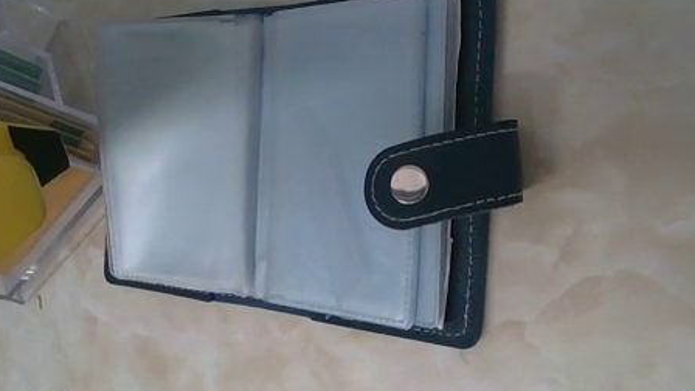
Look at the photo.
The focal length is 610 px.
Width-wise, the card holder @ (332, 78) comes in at 10.2 centimeters.
